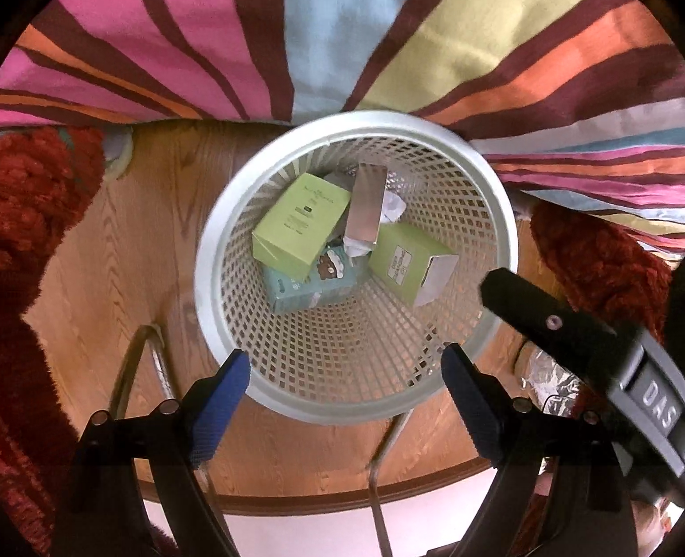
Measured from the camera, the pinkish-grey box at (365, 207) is 246 mm away.
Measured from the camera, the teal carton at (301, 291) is 239 mm away.
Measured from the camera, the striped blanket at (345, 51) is 71 mm away.
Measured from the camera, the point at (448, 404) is 583 mm away.
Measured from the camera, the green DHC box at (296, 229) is 228 mm away.
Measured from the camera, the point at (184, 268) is 366 mm away.
